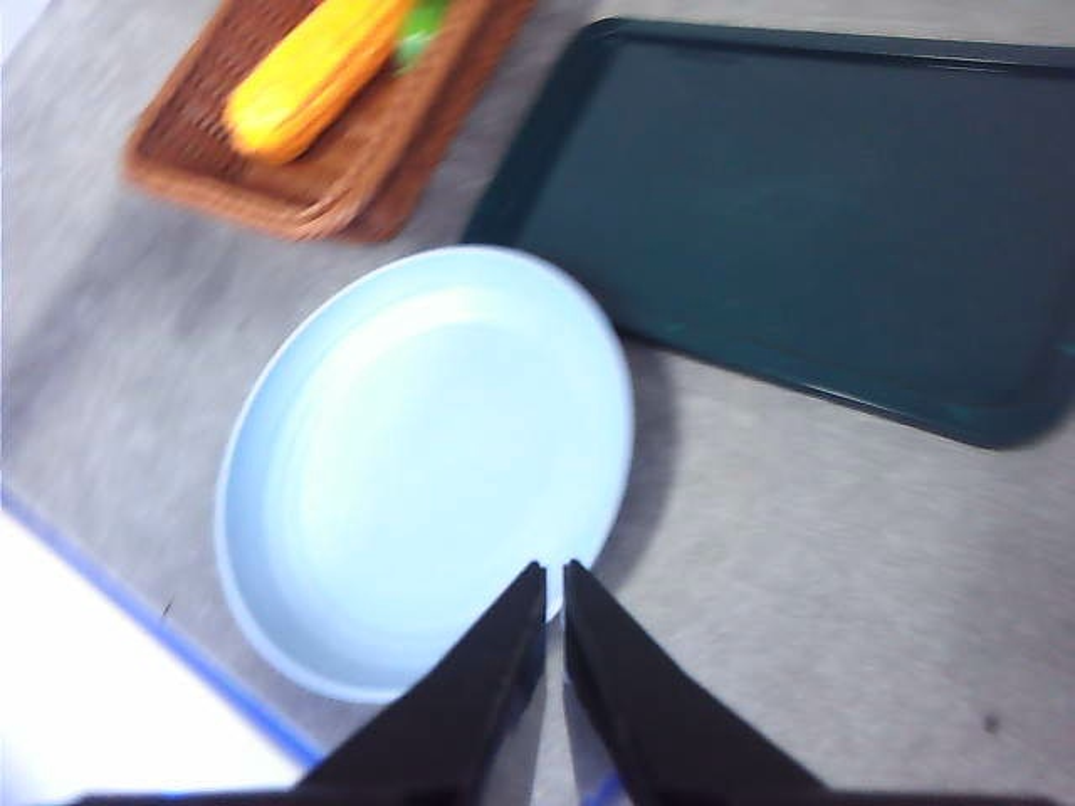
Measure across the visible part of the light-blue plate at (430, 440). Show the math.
Real size: about 20.1 cm
Opposite edges: (220, 569), (623, 361)
Size in the image = sqrt((623 - 220)^2 + (569 - 361)^2) = 454 px
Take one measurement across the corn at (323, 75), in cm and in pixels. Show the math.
Real size: about 4.6 cm
Opposite edges: (286, 39), (348, 98)
Size in the image = sqrt((348 - 286)^2 + (98 - 39)^2) = 86 px
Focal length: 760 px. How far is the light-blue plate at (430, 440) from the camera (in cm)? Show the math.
Distance from the camera = focal length * real size / size in the image = 760 * 20.1 / 454 = 33.6 cm
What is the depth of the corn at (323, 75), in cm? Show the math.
Distance from the camera = focal length * real size / size in the image = 760 * 4.6 / 86 = 40.7 cm
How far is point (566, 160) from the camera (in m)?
0.380
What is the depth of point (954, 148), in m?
0.299
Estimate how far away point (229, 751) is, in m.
0.325
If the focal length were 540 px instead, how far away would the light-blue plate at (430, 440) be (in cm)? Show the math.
Distance from the camera = focal length * real size / size in the image = 540 * 20.1 / 454 = 23.9 cm
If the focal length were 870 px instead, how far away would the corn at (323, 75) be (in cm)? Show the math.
Distance from the camera = focal length * real size / size in the image = 870 * 4.6 / 86 = 46.5 cm
